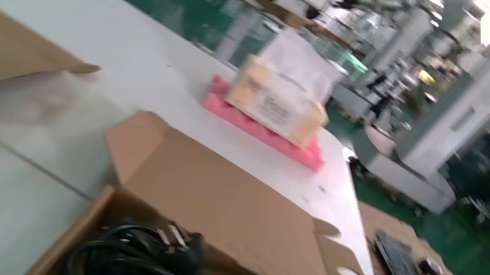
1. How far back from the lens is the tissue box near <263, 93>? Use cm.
63.3 cm
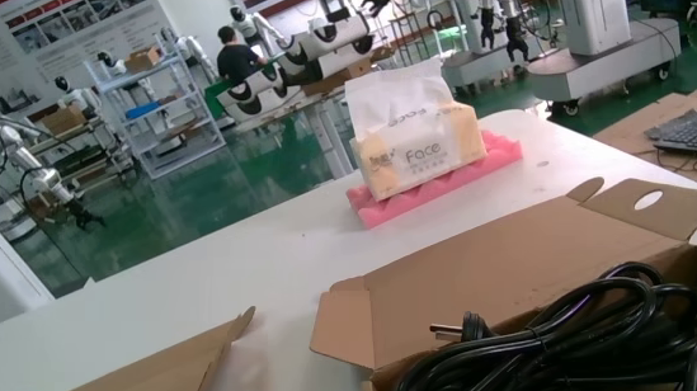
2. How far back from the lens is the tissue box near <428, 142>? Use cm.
62.6 cm
